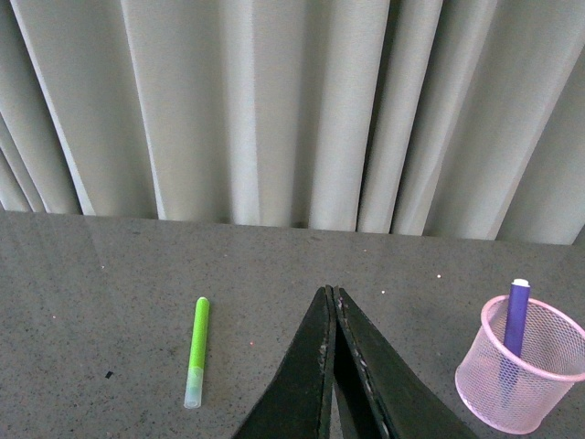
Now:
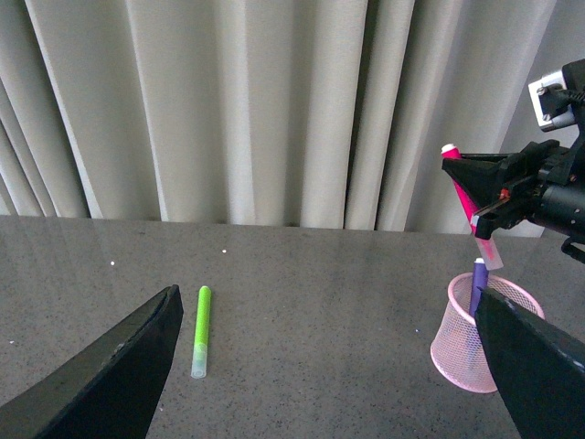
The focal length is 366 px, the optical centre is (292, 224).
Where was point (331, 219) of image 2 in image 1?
[343, 221]
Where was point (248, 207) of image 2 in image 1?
[252, 205]
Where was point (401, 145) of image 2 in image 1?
[424, 142]
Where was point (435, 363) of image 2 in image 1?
[461, 395]
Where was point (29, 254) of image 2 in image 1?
[13, 255]
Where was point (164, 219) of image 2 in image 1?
[161, 218]
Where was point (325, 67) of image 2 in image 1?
[342, 52]
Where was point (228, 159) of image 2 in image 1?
[231, 154]
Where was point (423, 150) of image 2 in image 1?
[448, 150]
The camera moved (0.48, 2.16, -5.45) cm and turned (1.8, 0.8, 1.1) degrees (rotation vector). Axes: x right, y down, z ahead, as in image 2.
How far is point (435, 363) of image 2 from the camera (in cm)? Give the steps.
Same point in image 1: (461, 395)
Lens distortion: small
With the camera's turn undone = (461, 395) rotated by (-1.8, -0.8, -1.1) degrees = (461, 405)
Parallax in y = 405 - 363 = 42 px
Pixels from centre = 405 - 224 = 181 px
Depth = (focal length * move down - pixels from centre * move ahead) / parallax = (366 * 2.16 - 181 * (-5.45)) / 42 = (790.56 - (-986.45)) / 42 = 1777.01 / 42 = 42.3 cm
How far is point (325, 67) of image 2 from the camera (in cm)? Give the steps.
Same point in image 1: (342, 52)
Lens distortion: small
With the camera's turn undone = (342, 52) rotated by (-1.8, -0.8, -1.1) degrees = (333, 65)
Parallax in x = 333 - 325 = 8 px, too small to triangulate
Depth by eye ~ 51.8 cm
